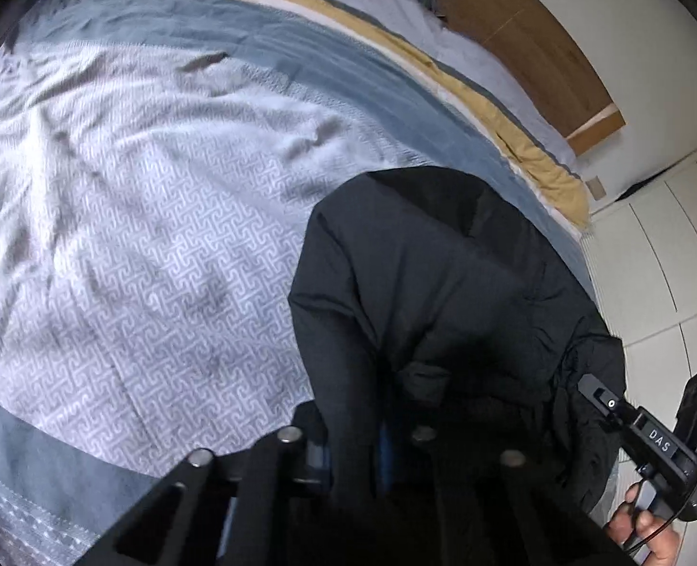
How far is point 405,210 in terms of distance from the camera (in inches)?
5.08

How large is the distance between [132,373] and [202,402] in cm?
3.4

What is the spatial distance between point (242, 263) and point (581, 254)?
38.77 inches

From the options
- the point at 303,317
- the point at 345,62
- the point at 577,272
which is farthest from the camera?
the point at 577,272

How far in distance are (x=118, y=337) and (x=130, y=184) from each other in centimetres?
8.5

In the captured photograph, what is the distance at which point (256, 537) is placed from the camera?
0.132 feet

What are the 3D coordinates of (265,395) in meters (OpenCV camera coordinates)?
(-0.038, 0.051, 0.123)

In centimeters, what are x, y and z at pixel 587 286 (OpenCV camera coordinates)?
(65.1, -0.3, 60.1)

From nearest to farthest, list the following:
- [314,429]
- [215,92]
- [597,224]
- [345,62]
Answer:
[314,429] → [215,92] → [345,62] → [597,224]

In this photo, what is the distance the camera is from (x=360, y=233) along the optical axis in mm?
130

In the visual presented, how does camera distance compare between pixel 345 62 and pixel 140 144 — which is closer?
pixel 140 144

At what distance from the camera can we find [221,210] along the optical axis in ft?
0.485

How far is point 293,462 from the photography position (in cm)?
7.0

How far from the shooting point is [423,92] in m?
0.435

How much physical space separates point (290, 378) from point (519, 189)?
23.72 inches

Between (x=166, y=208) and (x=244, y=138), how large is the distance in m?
0.080

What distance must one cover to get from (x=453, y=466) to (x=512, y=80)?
39.71 inches

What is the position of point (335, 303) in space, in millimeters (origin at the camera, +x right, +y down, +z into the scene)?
(-6, 9, 126)

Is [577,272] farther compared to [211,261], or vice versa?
[577,272]

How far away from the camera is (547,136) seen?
0.704 m

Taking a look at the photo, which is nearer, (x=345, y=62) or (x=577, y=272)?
(x=345, y=62)

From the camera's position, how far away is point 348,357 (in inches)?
4.32

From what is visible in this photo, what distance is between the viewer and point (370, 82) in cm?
32.7
